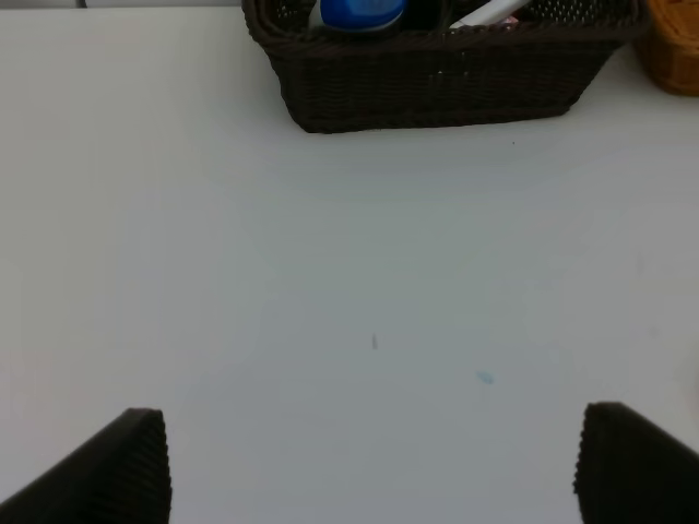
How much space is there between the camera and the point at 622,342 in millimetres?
443

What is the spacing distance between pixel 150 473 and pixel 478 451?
31.1cm

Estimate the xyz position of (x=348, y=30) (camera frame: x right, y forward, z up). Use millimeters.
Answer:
(-4, 443, 157)

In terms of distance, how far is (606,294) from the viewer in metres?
0.464

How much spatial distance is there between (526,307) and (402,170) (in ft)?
0.481

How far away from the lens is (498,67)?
0.491 metres

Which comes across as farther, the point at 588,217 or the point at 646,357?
the point at 588,217

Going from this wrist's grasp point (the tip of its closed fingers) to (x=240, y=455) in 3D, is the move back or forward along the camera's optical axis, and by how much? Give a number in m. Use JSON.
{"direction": "forward", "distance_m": 0.261}

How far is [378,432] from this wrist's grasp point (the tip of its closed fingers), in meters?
0.282

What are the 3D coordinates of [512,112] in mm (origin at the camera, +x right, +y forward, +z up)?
(129, 545, 126)

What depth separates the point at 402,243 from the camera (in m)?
0.479

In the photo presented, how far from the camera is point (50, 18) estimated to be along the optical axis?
1.970 ft

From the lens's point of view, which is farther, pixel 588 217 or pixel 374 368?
pixel 588 217

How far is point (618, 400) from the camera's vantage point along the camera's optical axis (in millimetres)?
419

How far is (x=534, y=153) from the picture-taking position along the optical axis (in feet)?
1.769

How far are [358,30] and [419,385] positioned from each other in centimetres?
23.6

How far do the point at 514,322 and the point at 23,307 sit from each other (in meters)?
0.322

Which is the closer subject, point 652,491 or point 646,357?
point 652,491

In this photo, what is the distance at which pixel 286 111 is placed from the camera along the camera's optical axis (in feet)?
1.806

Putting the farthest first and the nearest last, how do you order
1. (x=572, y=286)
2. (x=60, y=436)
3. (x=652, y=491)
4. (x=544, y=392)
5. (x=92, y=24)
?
(x=92, y=24), (x=572, y=286), (x=544, y=392), (x=60, y=436), (x=652, y=491)

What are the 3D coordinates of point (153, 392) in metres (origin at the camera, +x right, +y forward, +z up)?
(-0.122, 0.403, -0.076)

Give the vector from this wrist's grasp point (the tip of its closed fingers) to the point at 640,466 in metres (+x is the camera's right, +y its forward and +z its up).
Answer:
(0.039, -0.025, 0.000)

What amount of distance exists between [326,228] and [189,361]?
13.7 cm

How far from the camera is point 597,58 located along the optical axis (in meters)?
0.501

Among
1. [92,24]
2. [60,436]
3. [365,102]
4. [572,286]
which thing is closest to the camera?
[60,436]

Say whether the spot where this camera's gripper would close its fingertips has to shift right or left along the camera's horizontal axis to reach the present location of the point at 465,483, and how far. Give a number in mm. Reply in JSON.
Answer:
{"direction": "right", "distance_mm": 60}

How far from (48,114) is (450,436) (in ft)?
1.304
